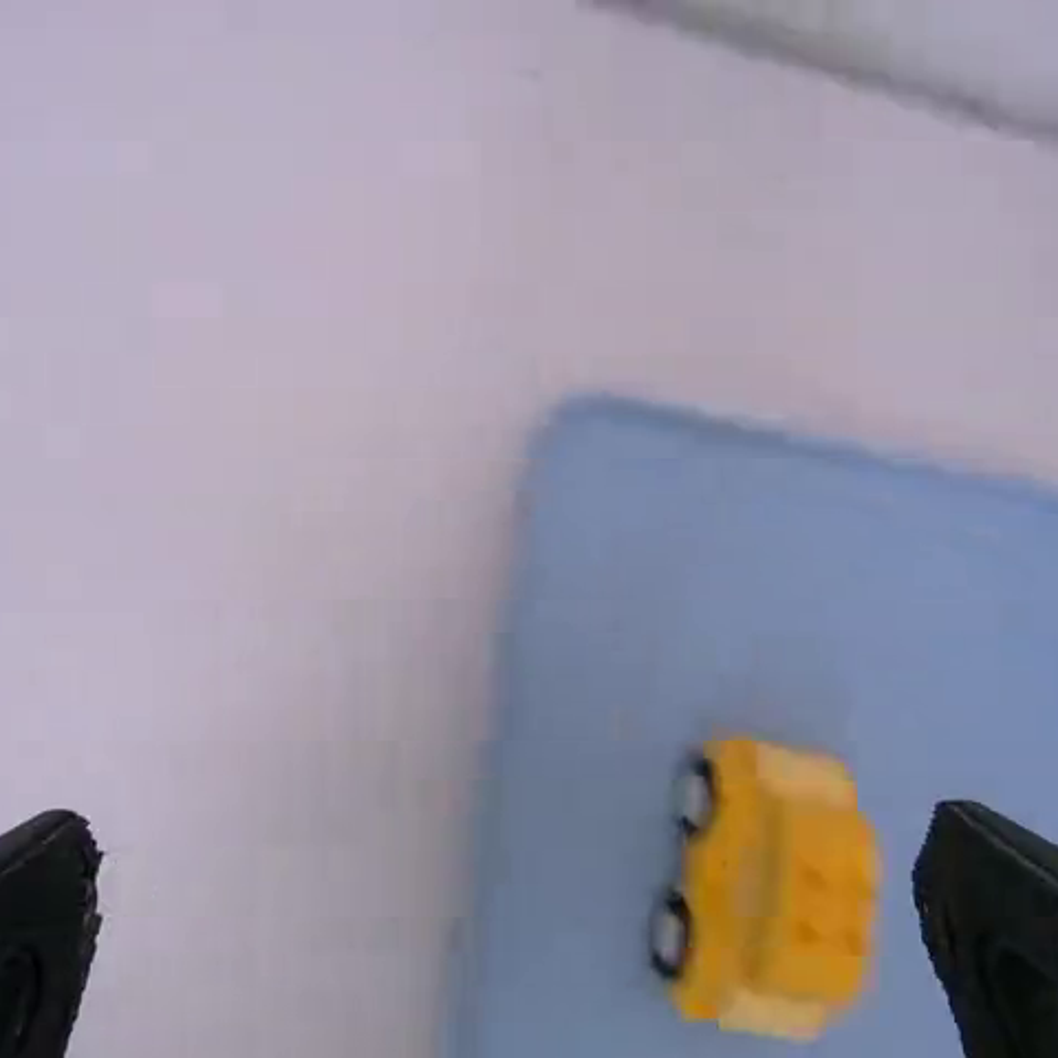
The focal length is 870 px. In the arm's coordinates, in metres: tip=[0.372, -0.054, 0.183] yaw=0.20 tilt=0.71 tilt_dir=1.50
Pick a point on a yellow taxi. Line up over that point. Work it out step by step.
Yellow taxi: at (785, 889)
Where the gripper would land: (373, 775)
Gap right in the picture: about 0.125 m
Gap up in the picture: about -0.033 m
Picture right, in the arm's axes = (cos(yaw), sin(yaw)) = (cos(0.20), sin(0.20)) = (0.980, 0.199)
Picture up, in the arm's axes = (-sin(yaw), cos(yaw)) = (-0.199, 0.980)
Move = gap right * picture right + gap up * picture up = 0.125 * (0.980, 0.199) + (-0.033) * (-0.199, 0.980) = (0.129, -0.007) m
Target = tip + move = (0.372, -0.054) + (0.129, -0.007) = (0.501, -0.061) m
Length of the move = sqrt(0.129^2 + (-0.007)^2) = 0.129 m
Lined up to begin with (within 0.02 m)? 0.129 >= 0.02, so no
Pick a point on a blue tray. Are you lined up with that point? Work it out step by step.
Blue tray: at (616, 505)
Where the gripper would land: (373, 775)
Gap right in the picture: about 0.094 m
Gap up in the picture: about 0.104 m
Picture right, in the arm's axes = (cos(yaw), sin(yaw)) = (cos(0.20), sin(0.20)) = (0.980, 0.199)
Picture up, in the arm's axes = (-sin(yaw), cos(yaw)) = (-0.199, 0.980)
Move = gap right * picture right + gap up * picture up = 0.094 * (0.980, 0.199) + 0.104 * (-0.199, 0.980) = (0.071, 0.121) m
Target = tip + move = (0.372, -0.054) + (0.071, 0.121) = (0.443, 0.067) m
Length of the move = sqrt(0.071^2 + 0.121^2) = 0.140 m
Lined up (within 0.02 m)? 0.140 >= 0.02, so no
